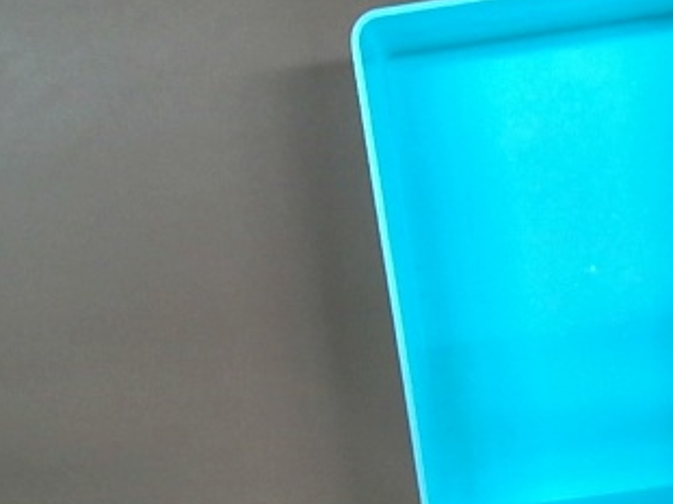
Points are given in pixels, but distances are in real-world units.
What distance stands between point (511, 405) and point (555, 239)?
10.8cm

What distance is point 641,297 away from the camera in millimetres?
501

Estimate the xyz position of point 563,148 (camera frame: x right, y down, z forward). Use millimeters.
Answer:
(137, -62, 496)

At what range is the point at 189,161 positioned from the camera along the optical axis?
520mm

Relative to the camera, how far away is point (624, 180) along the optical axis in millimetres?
495

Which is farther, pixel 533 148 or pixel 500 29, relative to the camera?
pixel 533 148

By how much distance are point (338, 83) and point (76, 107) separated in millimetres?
159

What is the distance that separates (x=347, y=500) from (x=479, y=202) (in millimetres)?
207

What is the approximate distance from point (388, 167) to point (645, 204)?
0.543 feet

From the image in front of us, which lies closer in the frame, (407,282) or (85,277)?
(407,282)

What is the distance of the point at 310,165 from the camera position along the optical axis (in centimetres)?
51.3

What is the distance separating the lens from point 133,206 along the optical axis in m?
0.526

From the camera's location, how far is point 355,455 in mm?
528

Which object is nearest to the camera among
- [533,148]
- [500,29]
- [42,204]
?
[500,29]

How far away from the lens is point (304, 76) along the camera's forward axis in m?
0.507

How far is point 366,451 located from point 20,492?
22.8cm

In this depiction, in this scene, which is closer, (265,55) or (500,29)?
(500,29)

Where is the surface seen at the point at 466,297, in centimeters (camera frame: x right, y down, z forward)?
(8.0, 2.8, 51.2)

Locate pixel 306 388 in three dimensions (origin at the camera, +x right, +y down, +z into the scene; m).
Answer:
(-0.018, 0.086, 0.527)

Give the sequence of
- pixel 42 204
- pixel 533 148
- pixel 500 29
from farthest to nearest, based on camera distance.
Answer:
pixel 42 204 → pixel 533 148 → pixel 500 29

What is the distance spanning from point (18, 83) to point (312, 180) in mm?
186

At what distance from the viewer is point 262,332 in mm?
526

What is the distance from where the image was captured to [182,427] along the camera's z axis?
538 millimetres
